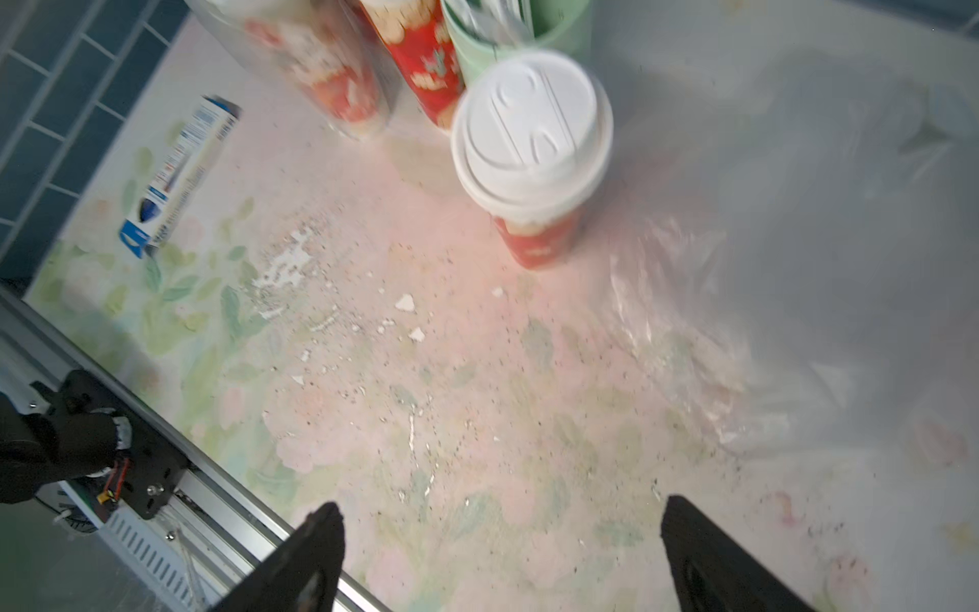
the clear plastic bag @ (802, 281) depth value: 32.0 centimetres
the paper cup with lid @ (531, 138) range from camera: 18.4 centimetres
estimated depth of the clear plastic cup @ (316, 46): 29.0 centimetres
